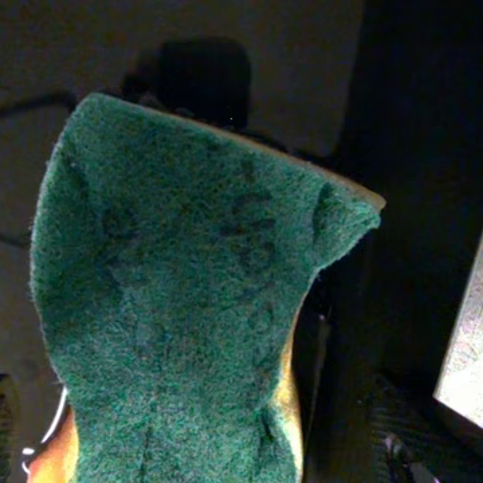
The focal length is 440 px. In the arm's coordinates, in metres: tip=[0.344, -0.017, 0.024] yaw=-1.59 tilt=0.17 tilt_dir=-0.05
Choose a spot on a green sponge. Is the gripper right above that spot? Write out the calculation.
Green sponge: at (180, 295)
Spot straight below the gripper: (192, 392)
Gap right in the image ≈ -0.003 m
Gap up in the image ≈ 0.022 m
Image right, in the arm's axes = (cos(yaw), sin(yaw)) = (cos(-1.59), sin(-1.59)) = (-0.019, -1.000)
Image up, in the arm's axes = (-sin(yaw), cos(yaw)) = (1.000, -0.019)
Move = gap right × image right + gap up × image up = -0.003 × (-0.019, -1.000) + 0.022 × (1.000, -0.019) = (0.022, 0.003) m
Goal = tip + move = (0.344, -0.017) + (0.022, 0.003) = (0.366, -0.014) m
Distance to move = √(0.022² + 0.003²) = 0.022 m
Lined up (within 0.02 m)? 0.022 ≥ 0.02, so no
